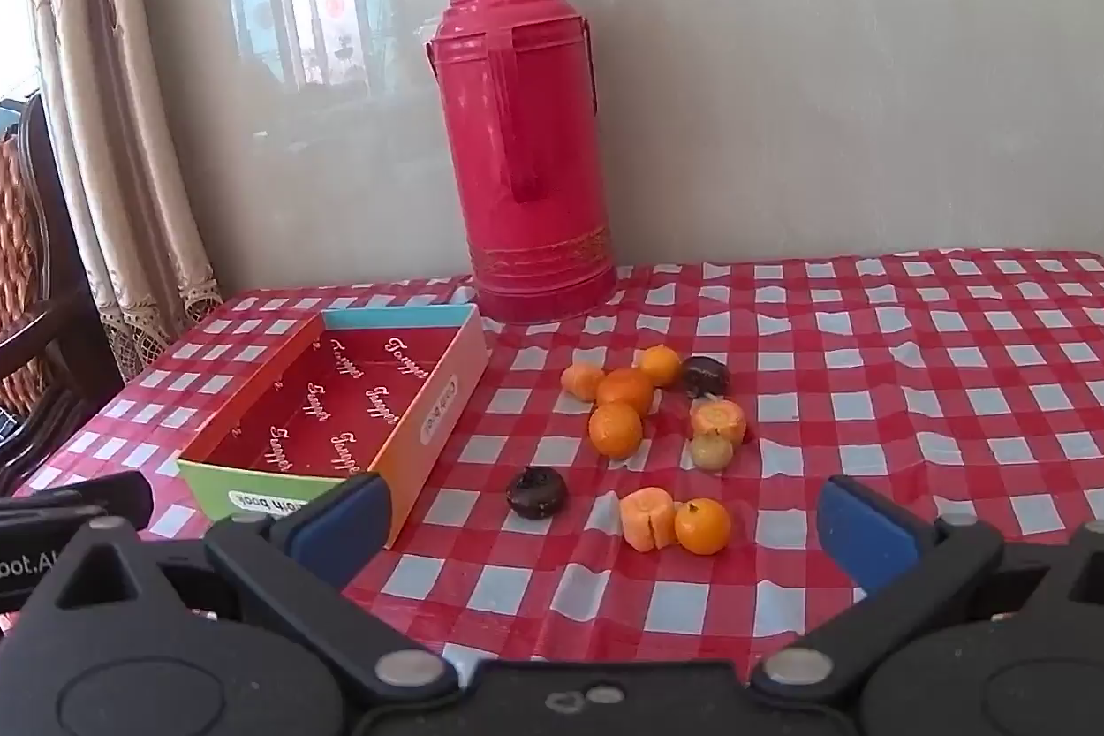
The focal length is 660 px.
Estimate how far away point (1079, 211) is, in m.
0.628
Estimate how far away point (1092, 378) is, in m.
0.427
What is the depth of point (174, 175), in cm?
74.9
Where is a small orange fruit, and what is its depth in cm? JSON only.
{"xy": [703, 524], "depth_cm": 34.4}
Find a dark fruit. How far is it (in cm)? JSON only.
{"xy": [536, 491], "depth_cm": 39.6}
